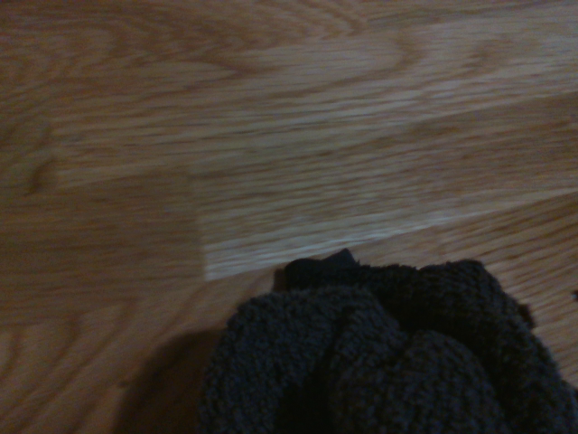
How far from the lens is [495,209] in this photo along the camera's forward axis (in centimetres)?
23.5

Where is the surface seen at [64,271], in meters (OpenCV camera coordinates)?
(-0.081, 0.021, 0.199)

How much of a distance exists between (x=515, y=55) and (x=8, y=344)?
9.82 inches

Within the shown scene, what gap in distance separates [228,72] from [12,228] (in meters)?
0.106

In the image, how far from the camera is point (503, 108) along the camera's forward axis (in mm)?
254

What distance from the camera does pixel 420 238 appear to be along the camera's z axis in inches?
8.86

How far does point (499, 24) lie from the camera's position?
0.890ft

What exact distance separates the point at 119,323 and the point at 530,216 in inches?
6.81

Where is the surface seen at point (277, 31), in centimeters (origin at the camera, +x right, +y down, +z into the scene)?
(-0.6, -8.2, 24.8)

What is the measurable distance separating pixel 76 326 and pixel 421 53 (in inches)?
7.43

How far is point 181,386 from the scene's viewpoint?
192 millimetres

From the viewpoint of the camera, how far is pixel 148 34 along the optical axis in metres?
0.237

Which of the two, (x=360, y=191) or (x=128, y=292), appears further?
(x=360, y=191)

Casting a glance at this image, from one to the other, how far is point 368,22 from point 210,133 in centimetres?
9.6

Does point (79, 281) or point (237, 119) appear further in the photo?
point (237, 119)

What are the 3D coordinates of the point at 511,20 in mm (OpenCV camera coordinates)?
(109, -95, 274)

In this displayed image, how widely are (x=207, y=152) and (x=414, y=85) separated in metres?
0.100

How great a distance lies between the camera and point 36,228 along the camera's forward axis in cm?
20.3

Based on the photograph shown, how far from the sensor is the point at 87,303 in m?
0.196

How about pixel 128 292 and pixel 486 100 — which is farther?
pixel 486 100

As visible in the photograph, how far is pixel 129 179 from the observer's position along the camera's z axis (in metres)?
0.214
